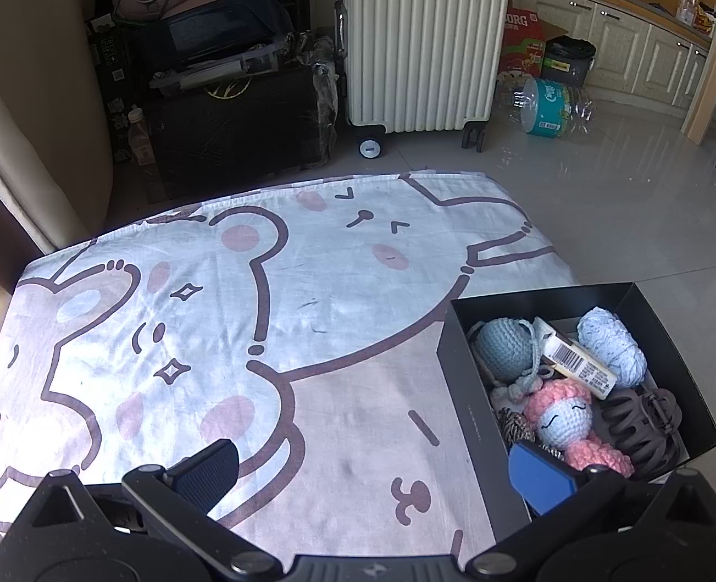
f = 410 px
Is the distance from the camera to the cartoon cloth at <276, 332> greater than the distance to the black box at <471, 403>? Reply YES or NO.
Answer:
YES
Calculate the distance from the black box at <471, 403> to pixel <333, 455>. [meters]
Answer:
Around 0.111 m
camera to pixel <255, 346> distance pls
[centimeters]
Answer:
Around 36.3 cm
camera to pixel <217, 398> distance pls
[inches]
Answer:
Around 12.8 in
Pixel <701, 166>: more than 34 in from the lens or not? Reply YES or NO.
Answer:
YES
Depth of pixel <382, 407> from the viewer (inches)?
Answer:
Around 12.6 in
